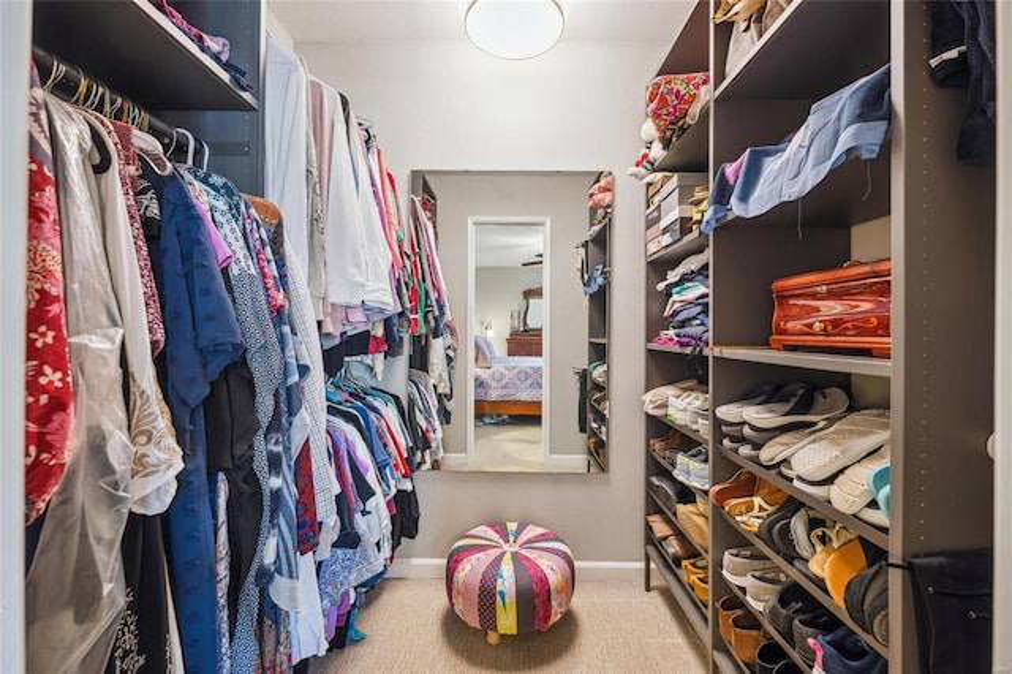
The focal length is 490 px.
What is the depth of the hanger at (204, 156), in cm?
110.5
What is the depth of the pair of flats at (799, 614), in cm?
110.9
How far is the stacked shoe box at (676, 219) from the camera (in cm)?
176.8
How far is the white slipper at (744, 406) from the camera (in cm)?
135.7
